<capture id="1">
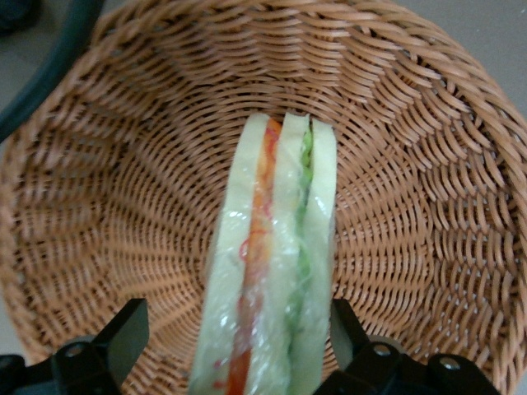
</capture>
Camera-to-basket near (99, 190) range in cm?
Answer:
20.8 centimeters from the camera.
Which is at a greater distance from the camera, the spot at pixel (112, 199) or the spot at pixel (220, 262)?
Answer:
I'd go with the spot at pixel (112, 199).
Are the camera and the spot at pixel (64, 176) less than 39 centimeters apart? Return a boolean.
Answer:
True
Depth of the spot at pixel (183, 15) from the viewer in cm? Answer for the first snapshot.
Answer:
It's roughly 14.7 centimeters from the lens.
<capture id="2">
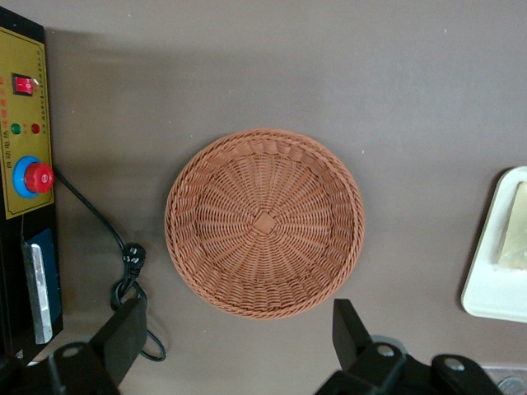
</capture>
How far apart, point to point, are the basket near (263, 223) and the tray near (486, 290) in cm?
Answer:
Looks like 41.1 centimeters.
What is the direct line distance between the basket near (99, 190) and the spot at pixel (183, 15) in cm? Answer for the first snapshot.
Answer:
~12.3 centimeters
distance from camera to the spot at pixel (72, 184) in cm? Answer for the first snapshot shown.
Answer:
Roughly 19.4 centimeters from the viewpoint.
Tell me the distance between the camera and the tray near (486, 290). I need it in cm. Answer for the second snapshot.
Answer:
Depth: 55.5 centimeters.
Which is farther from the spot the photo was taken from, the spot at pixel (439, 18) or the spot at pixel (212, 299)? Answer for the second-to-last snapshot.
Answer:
The spot at pixel (439, 18) is further.
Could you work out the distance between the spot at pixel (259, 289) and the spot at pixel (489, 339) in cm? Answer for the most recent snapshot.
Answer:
About 43.5 centimeters apart.
